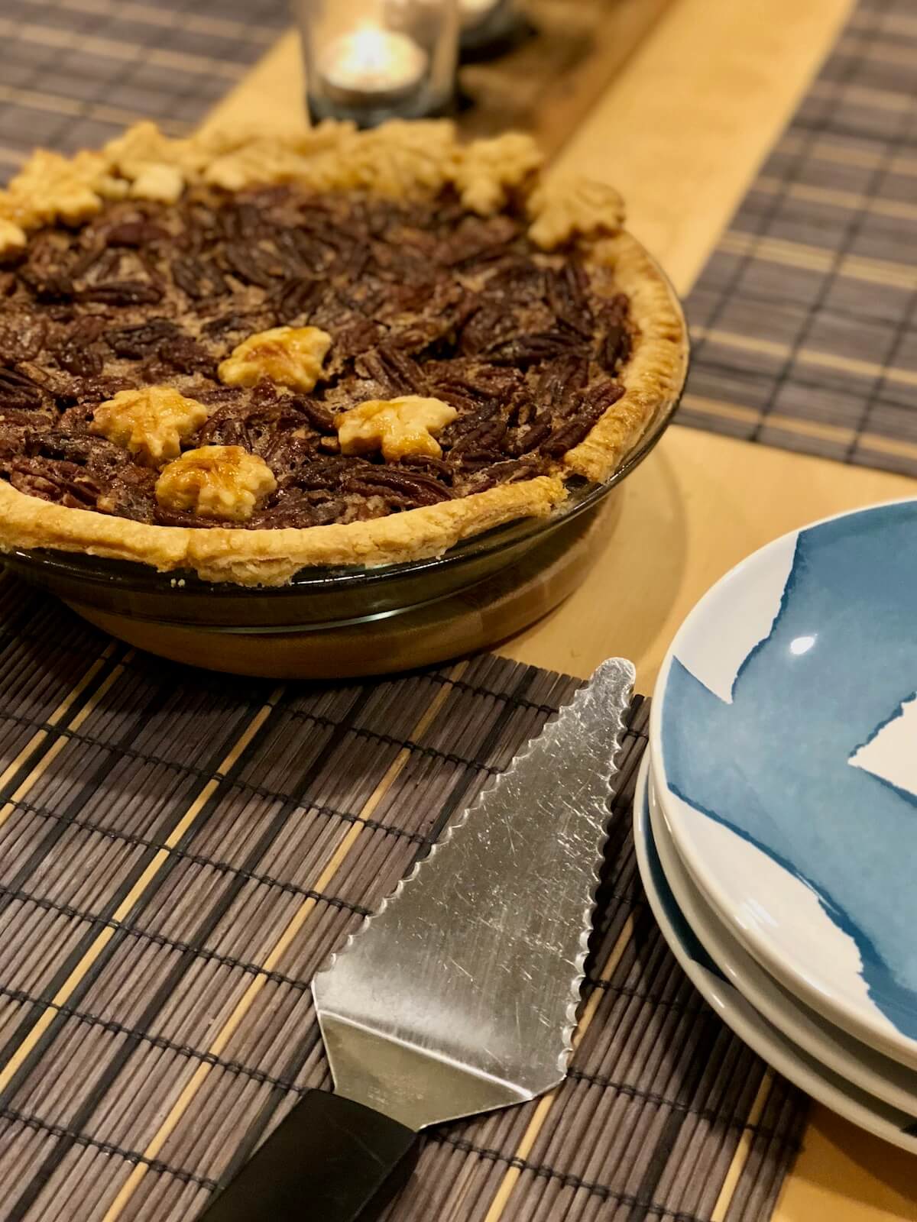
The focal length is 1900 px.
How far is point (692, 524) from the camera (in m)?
0.553
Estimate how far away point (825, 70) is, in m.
0.766
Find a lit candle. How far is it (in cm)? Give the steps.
Pixel: (372, 66)
Edge pixels: (322, 73), (428, 59)
Size in pixels = sqrt((428 - 322)^2 + (73 - 59)^2) = 107 px
True size ≈ 3.9 cm
Depth = focal length * true size / size in pixels = 1900 * 3.9 / 107 = 69.3 cm
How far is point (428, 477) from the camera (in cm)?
48.5
